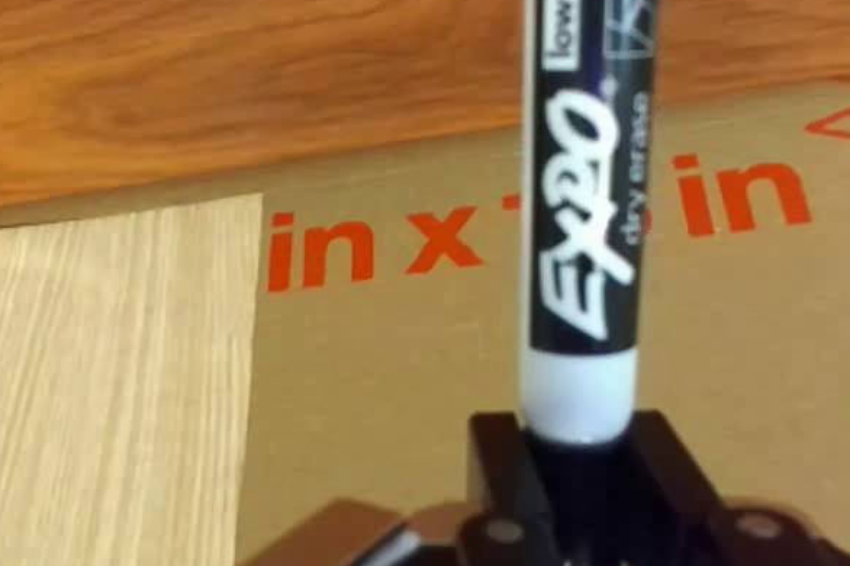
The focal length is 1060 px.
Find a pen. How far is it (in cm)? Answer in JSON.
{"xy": [593, 378], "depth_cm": 14.8}
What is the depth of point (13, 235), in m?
0.361
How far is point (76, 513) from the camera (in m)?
0.292
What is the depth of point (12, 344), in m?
0.333
